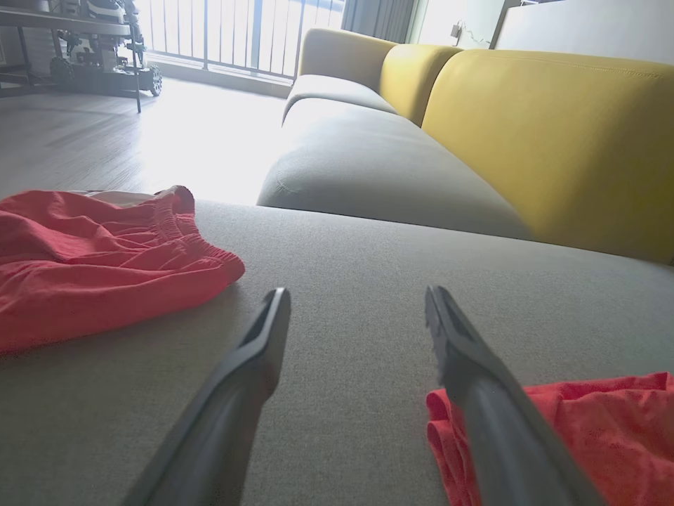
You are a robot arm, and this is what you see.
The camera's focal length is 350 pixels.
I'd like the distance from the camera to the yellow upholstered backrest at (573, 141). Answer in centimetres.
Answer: 64.6 cm
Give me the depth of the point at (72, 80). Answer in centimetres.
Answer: 211.5 cm
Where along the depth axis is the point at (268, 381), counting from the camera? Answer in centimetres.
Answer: 8.4 cm
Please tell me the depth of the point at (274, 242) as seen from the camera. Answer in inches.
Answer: 14.5 in
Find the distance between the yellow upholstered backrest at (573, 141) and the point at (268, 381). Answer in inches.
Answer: 31.0 in
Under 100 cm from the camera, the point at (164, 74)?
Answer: no
